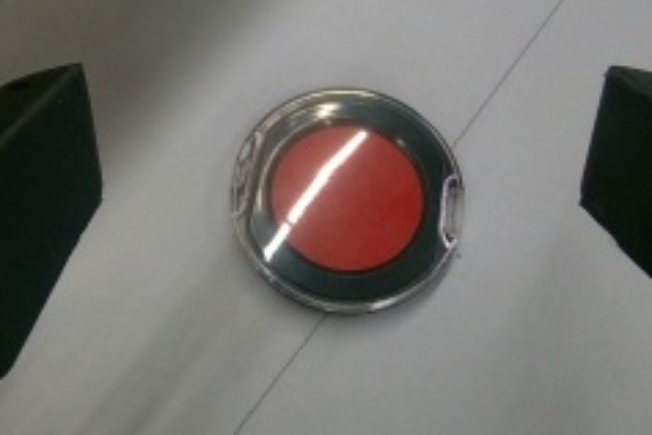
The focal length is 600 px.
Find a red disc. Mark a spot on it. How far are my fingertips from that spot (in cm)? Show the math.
Where the fingertips would meet: at (329, 123), depth ~ 10.8 cm
Red disc: at (345, 183), depth ~ 16.0 cm
Ahead = object depth - fingertip depth = 16.0 - 10.8 = 5.2 cm
Right of the fingertips ~ 0.7 cm
Down from the fingertips ~ 1.4 cm
Distance = sqrt(ahead**2 + right**2 + down**2) = sqrt(5.2**2 + 0.7**2 + 1.4**2) = 5.4 cm
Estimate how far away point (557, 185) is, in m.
0.171
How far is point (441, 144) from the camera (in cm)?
16.4
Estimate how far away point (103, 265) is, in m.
0.156
